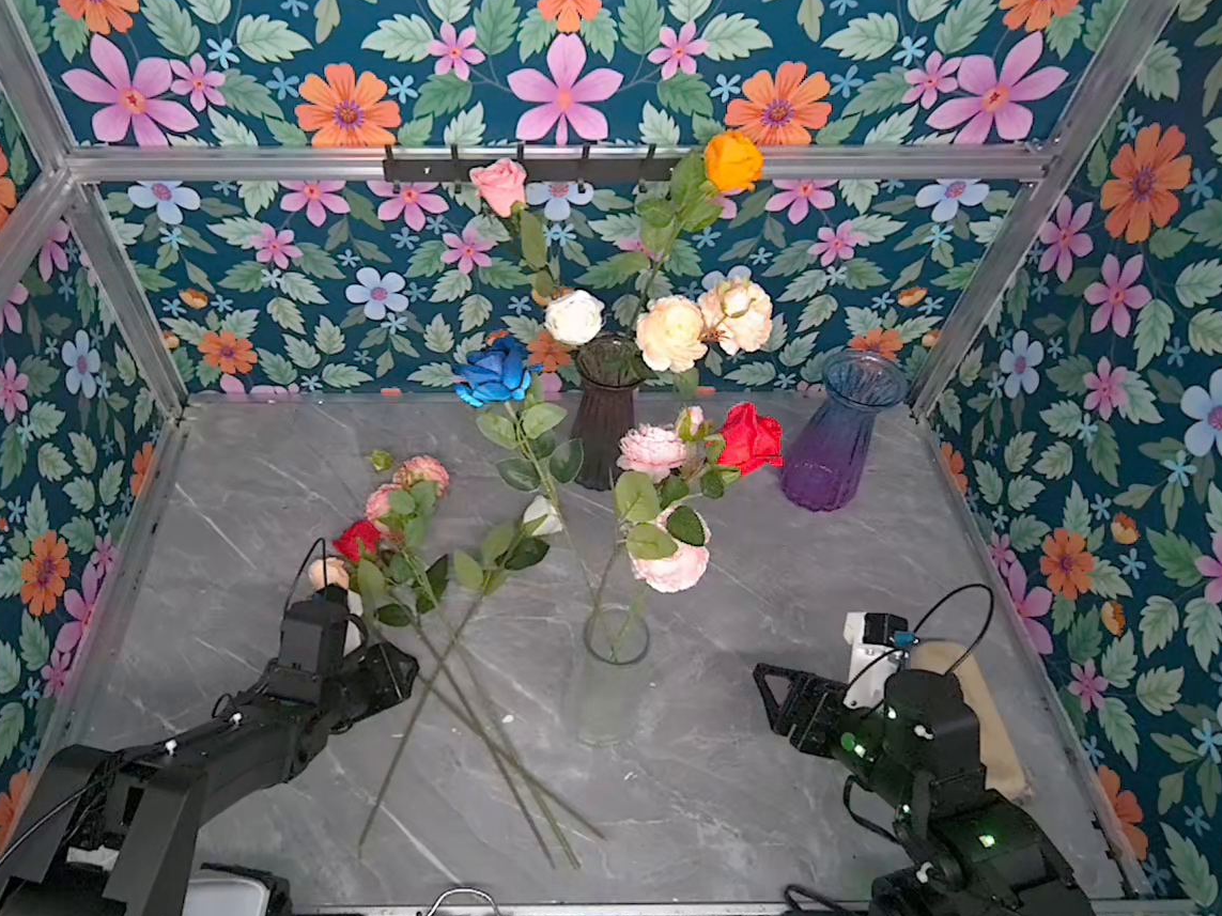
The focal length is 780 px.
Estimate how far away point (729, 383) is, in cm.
124.4
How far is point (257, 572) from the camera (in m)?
1.030
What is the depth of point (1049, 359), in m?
0.988
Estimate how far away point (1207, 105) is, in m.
0.762
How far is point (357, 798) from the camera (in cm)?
84.9
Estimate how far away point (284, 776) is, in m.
0.643
